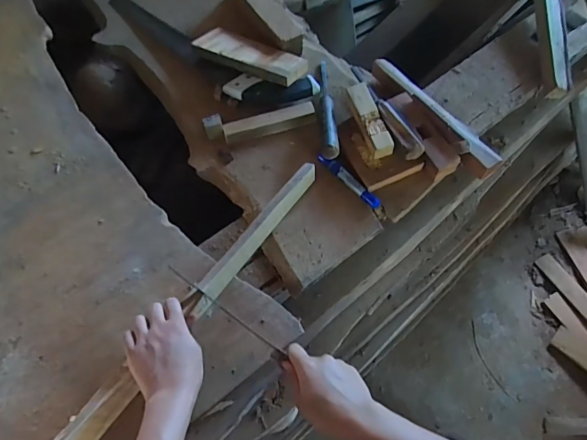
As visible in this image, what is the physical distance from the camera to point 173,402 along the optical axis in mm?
466

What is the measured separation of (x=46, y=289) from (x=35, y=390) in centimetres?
13.7

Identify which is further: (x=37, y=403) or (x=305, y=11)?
(x=305, y=11)

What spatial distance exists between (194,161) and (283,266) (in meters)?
0.253

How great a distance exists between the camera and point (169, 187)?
983 mm

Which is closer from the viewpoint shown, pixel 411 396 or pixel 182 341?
pixel 182 341

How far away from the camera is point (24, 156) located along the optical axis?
2.367 feet

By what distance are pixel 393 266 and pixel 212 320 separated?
37.4cm

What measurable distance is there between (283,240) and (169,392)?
0.267m

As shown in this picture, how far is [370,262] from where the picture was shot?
30.29 inches

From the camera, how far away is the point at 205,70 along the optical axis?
31.78 inches

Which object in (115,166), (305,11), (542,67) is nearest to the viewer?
(115,166)

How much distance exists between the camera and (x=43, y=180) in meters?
0.702

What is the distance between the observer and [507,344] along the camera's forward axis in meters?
1.388

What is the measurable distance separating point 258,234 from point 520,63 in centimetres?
70.0

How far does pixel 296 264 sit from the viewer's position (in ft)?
2.079

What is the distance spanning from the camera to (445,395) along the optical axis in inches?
51.55

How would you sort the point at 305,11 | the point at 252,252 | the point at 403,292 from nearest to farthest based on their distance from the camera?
the point at 252,252
the point at 403,292
the point at 305,11

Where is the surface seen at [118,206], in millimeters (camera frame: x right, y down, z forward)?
(-273, -21, 682)

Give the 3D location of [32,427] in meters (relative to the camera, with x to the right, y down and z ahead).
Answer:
(-0.327, 0.261, 0.557)

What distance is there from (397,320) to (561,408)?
800 mm

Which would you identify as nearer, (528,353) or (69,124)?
(69,124)

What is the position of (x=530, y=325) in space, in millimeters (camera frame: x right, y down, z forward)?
(846, 376, 1411)
